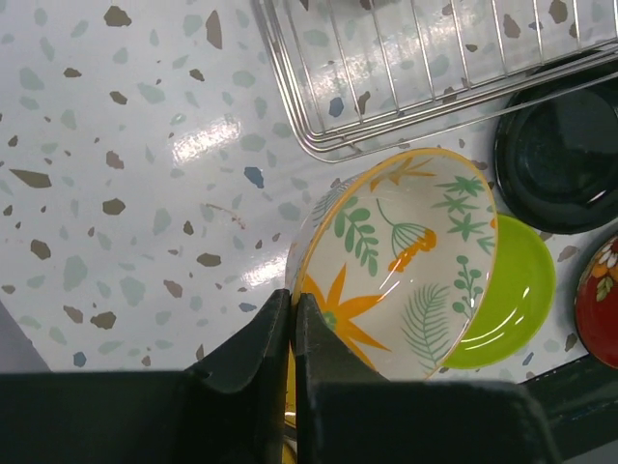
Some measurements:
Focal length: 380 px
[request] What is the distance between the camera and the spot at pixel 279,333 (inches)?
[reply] 3.9 inches
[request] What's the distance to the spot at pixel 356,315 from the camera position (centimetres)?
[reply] 20.9 centimetres
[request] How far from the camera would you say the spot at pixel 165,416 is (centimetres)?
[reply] 3.1 centimetres
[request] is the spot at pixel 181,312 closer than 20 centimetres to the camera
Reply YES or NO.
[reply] NO
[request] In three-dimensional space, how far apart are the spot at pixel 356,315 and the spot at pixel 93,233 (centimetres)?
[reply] 24.9 centimetres
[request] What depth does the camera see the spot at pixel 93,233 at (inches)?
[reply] 12.7 inches
